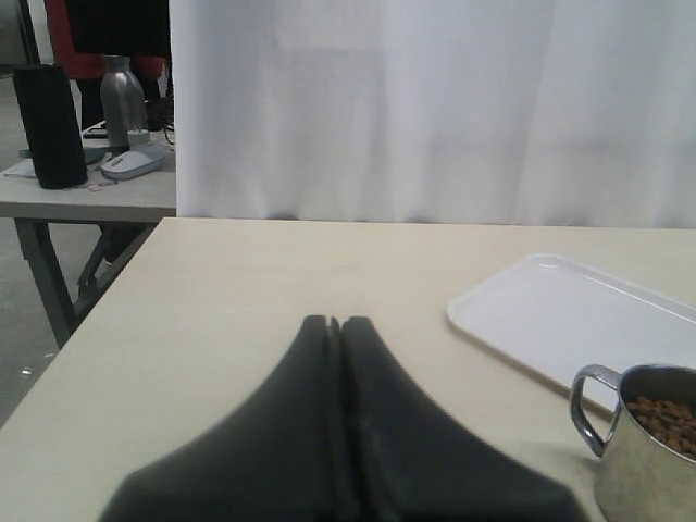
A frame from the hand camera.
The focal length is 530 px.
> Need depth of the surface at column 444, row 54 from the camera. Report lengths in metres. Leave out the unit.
0.622
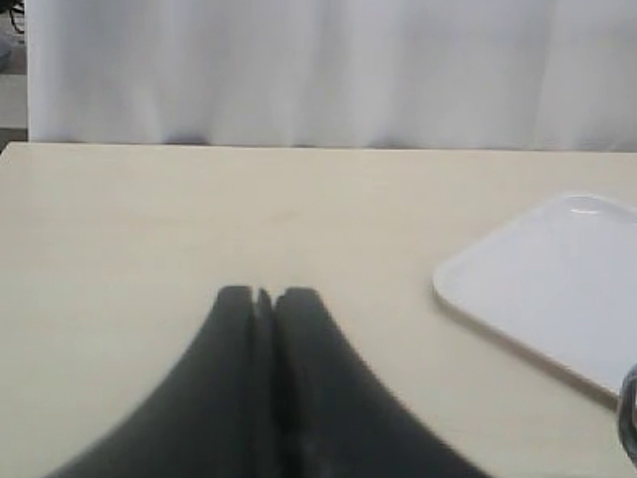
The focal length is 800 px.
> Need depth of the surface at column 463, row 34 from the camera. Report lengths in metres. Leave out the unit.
0.667
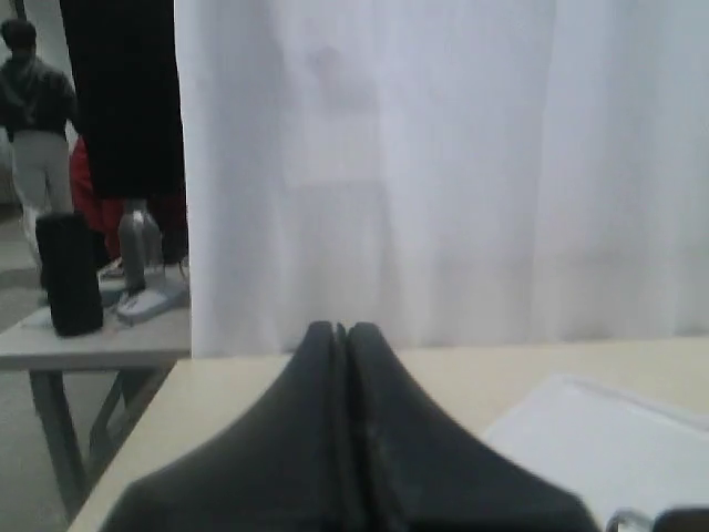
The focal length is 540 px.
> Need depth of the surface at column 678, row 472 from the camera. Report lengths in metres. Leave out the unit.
0.472
